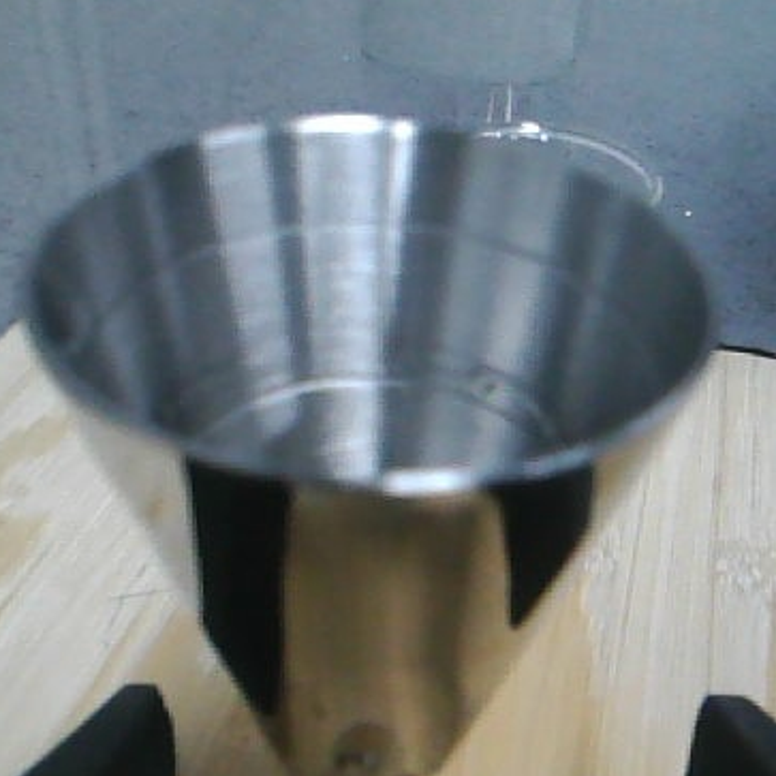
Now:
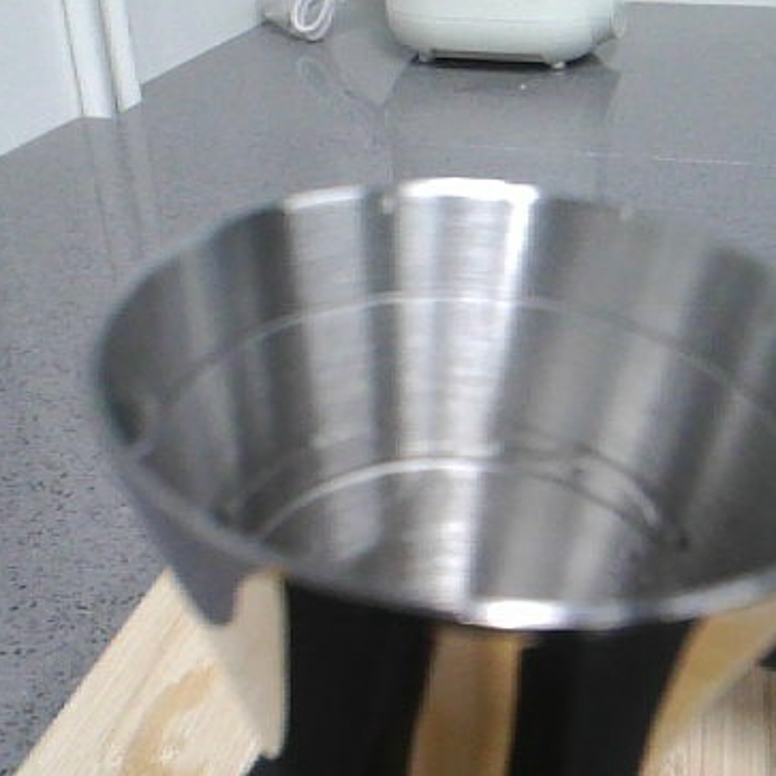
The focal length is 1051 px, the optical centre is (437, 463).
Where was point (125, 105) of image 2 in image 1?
out of view
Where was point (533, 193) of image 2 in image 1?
moved
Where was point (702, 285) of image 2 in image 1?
moved
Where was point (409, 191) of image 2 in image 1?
moved
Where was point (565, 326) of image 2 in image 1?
moved
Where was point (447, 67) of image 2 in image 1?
out of view
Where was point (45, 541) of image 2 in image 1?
out of view
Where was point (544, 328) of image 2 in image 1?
moved
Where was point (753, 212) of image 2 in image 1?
[750, 15]
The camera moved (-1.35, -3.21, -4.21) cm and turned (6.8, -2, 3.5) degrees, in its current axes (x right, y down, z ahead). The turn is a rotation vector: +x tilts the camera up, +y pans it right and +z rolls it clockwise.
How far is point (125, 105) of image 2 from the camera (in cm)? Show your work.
Match in image 1: out of view, so can't triangulate
Estimated depth ≈ 81.4 cm
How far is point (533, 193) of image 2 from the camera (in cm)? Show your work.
Match in image 1: it moved, so can't triangulate
Estimated depth ≈ 8.7 cm
